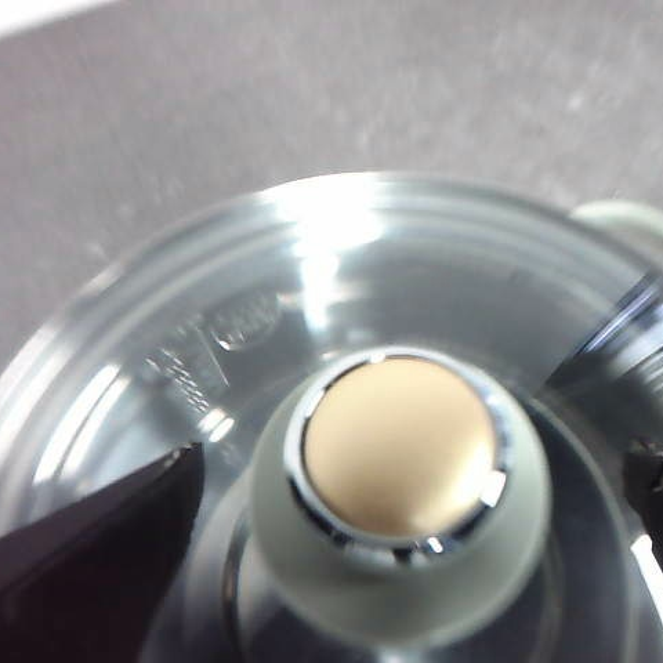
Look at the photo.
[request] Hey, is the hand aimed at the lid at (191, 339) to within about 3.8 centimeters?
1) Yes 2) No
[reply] 2
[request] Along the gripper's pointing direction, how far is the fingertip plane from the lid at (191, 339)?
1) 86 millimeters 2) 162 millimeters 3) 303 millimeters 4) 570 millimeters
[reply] 1
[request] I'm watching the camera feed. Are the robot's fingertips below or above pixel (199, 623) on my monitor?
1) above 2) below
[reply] 1
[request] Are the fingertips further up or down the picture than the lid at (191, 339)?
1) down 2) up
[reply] 1
